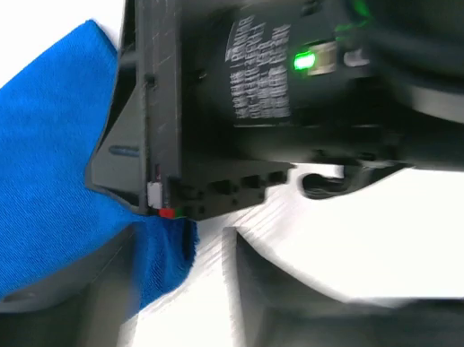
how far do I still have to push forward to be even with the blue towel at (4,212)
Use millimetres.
39 mm
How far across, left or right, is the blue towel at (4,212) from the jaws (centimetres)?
10.9 cm left
